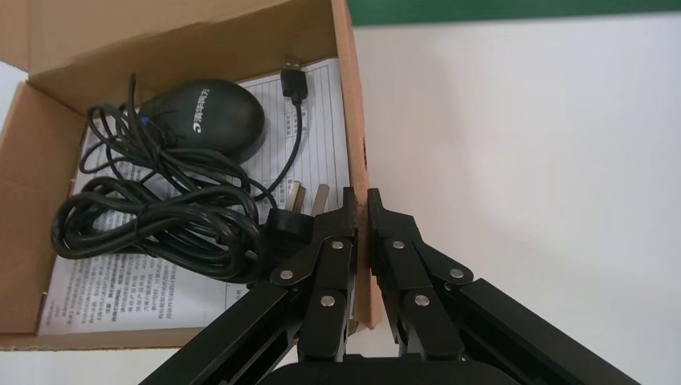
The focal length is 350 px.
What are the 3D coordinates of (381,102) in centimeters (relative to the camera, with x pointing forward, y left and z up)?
(25.6, -2.8, 6.9)

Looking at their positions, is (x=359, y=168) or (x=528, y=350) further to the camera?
(x=359, y=168)

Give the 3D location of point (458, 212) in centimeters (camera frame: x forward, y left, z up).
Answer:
(22.6, -7.5, -1.1)

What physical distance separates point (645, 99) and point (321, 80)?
199 millimetres

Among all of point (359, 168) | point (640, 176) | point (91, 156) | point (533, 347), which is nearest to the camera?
point (533, 347)

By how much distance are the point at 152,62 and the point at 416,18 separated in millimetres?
194

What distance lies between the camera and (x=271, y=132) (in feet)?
0.779

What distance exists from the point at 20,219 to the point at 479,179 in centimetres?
30.5

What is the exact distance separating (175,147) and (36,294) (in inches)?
5.56

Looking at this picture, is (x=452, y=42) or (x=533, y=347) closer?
(x=533, y=347)

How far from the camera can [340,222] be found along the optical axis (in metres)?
0.132

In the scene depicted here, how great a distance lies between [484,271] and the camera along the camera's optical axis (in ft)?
0.707

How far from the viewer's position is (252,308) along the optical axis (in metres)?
0.090

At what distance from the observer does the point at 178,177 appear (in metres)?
0.218

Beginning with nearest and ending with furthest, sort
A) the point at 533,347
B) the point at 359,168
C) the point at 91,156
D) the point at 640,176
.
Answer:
the point at 533,347 < the point at 359,168 < the point at 640,176 < the point at 91,156

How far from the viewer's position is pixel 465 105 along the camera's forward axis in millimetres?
238

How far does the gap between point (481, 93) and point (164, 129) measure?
0.213 m

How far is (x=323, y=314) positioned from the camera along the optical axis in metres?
0.085

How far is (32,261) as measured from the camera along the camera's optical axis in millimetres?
235

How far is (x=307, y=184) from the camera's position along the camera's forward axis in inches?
8.60

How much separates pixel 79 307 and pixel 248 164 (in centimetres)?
14.8

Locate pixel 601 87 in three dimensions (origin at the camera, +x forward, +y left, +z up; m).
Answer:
(0.215, -0.160, 0.068)

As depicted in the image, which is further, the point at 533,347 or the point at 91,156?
the point at 91,156
